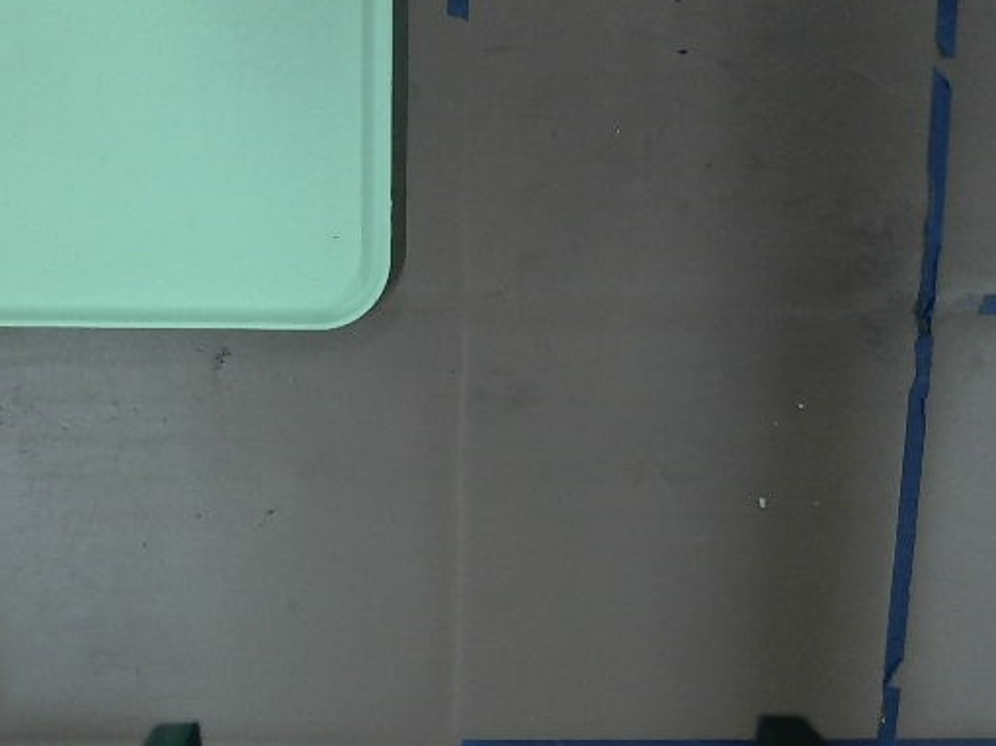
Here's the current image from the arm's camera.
Cam-frame fingertip up/down to face the mint-green tray @ (36, 135):
up
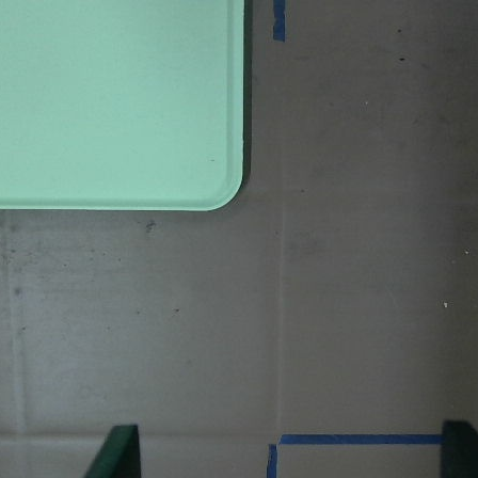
Cam-frame fingertip up/down to face the mint-green tray @ (48, 104):
up
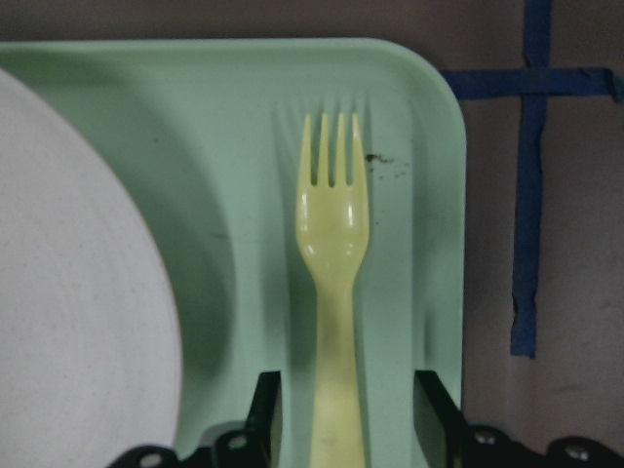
Cam-frame fingertip up/down to face the off-white plate @ (92, 365):
up
